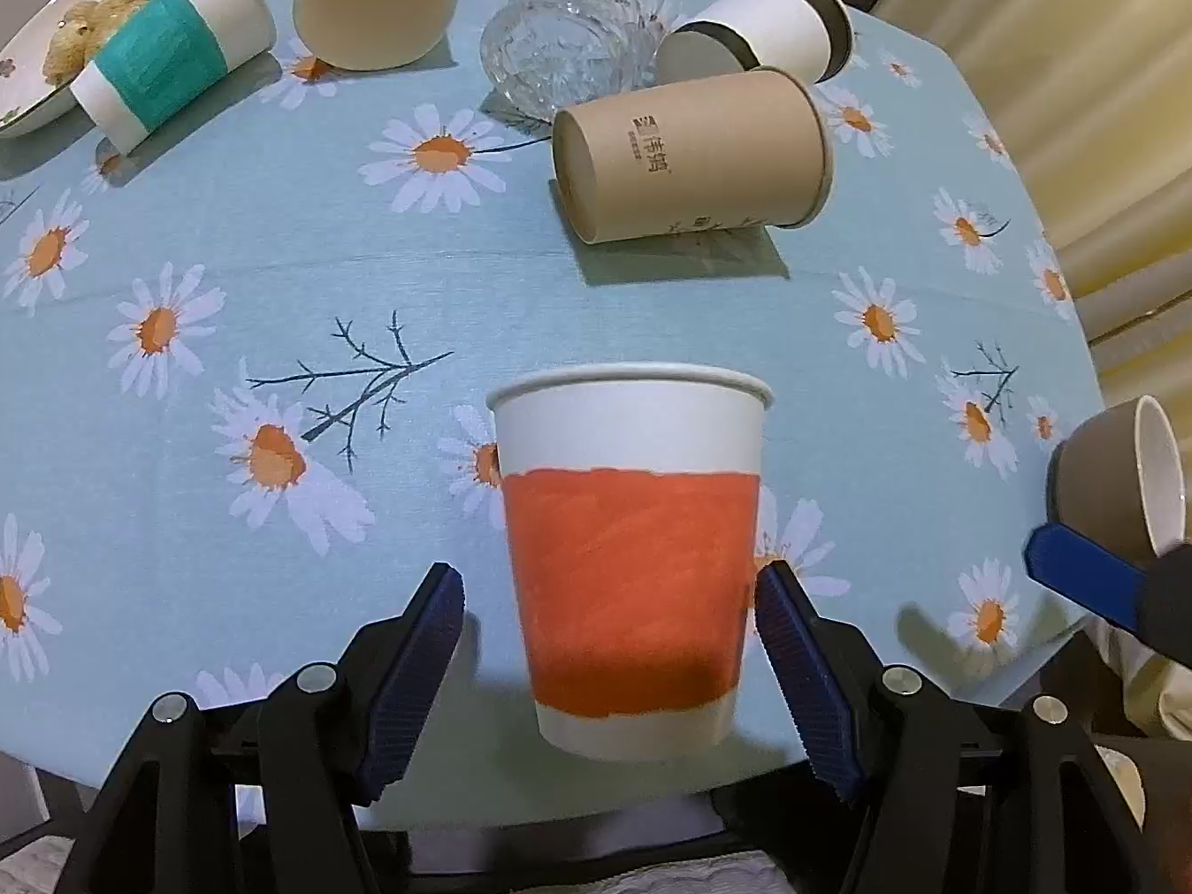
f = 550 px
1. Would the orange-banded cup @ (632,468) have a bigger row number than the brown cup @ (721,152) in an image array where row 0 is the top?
Yes.
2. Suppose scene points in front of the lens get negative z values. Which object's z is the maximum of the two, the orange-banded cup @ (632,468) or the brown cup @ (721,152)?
The orange-banded cup.
